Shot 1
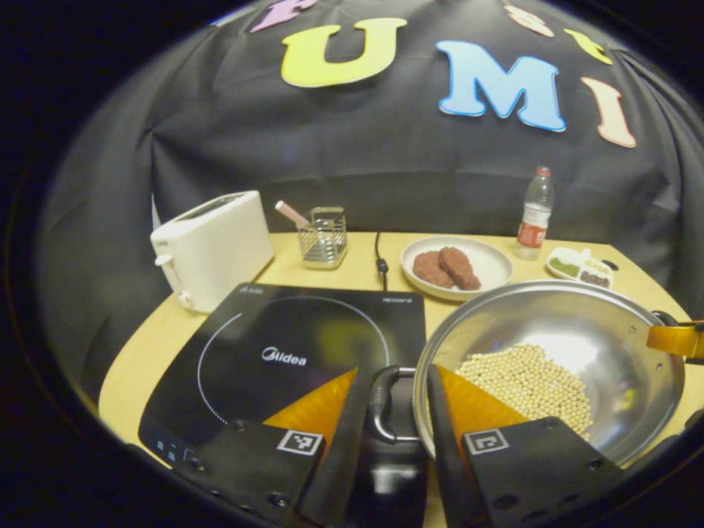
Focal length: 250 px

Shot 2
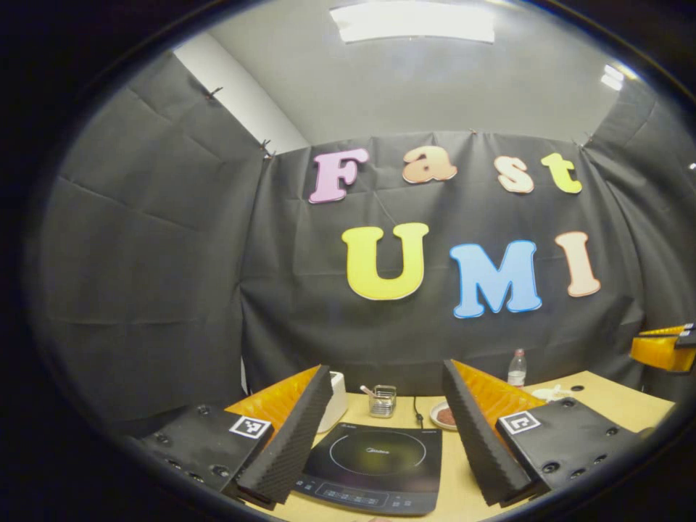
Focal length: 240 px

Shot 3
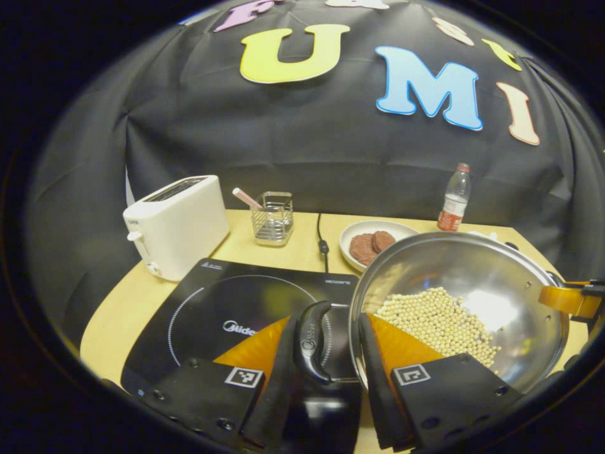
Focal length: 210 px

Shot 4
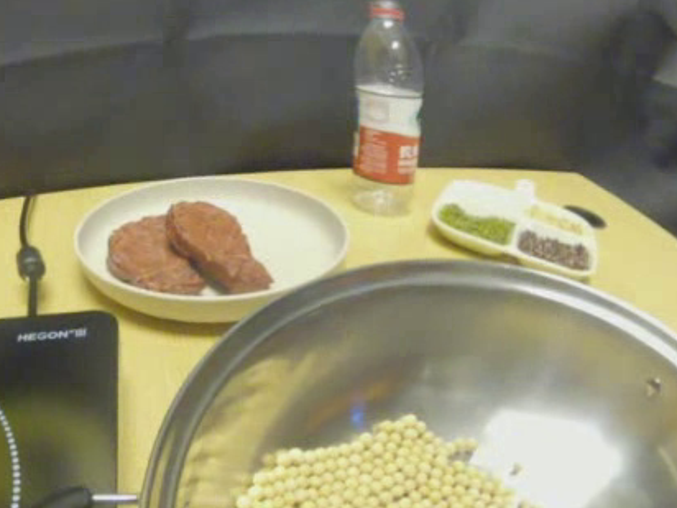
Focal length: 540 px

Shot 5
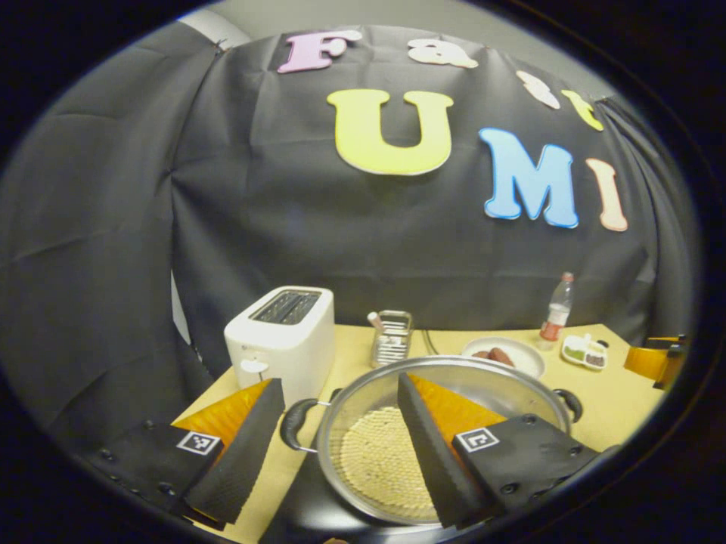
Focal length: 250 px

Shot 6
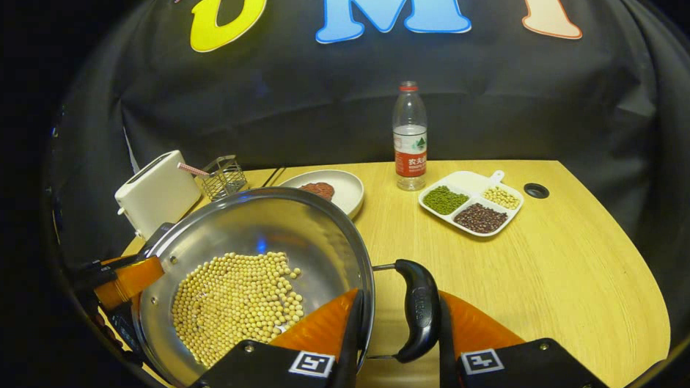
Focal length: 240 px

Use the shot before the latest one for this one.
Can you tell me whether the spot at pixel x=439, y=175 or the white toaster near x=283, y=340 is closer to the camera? The white toaster near x=283, y=340.
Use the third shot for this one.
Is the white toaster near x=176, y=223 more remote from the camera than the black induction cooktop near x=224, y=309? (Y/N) Y.
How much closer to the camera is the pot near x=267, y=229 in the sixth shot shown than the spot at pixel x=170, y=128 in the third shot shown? 0.263 meters.
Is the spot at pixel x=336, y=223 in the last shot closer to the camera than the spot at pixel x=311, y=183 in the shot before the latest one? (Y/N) Y.
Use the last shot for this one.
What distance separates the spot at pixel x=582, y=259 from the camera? Approximately 0.192 meters.
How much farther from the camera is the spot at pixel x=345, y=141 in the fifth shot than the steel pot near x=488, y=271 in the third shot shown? 0.367 meters.
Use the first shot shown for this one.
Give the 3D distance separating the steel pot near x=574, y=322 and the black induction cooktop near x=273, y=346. Approximately 0.363 meters.
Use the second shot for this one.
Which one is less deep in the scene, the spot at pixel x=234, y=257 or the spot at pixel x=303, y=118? The spot at pixel x=234, y=257.
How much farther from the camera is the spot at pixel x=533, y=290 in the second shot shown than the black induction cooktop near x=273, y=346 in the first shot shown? 0.450 meters.
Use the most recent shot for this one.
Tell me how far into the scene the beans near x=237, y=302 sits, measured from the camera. Approximately 0.198 meters.
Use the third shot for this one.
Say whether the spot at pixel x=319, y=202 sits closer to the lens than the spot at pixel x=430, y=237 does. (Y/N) N.
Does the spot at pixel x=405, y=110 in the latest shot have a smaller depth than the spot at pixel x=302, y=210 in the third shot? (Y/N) Y.
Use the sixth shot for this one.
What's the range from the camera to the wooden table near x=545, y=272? Approximately 0.207 meters.
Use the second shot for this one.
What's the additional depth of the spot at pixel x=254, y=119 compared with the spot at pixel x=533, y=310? Approximately 1.193 meters.
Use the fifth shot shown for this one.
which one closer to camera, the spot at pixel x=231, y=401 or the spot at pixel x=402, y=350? The spot at pixel x=231, y=401.
